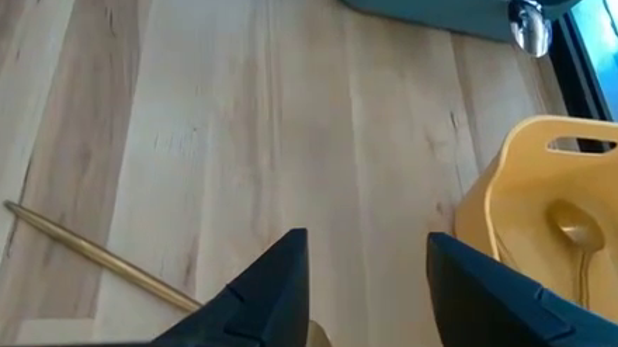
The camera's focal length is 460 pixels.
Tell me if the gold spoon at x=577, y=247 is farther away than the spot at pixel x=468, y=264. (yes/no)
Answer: yes
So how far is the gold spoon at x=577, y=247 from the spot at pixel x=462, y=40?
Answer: 180 millimeters
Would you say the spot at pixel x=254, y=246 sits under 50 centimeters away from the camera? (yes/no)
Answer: yes
